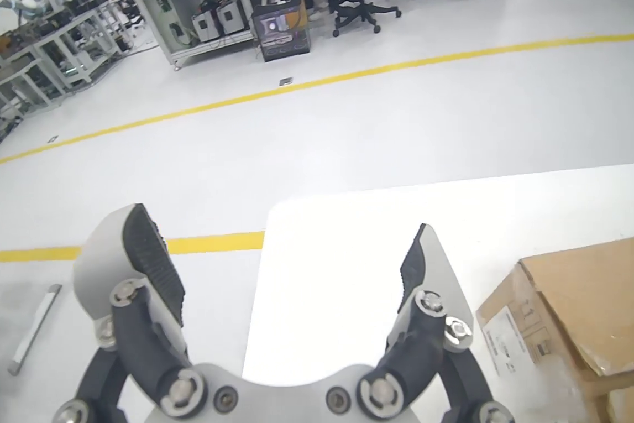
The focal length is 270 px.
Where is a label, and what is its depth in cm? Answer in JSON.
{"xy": [506, 344], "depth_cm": 30.0}
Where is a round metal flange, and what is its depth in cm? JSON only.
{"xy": [71, 417], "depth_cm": 6.2}
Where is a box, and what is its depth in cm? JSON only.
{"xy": [565, 323], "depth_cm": 20.6}
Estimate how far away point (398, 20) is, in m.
2.397
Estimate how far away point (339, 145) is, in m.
1.583
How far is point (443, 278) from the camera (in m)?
0.089
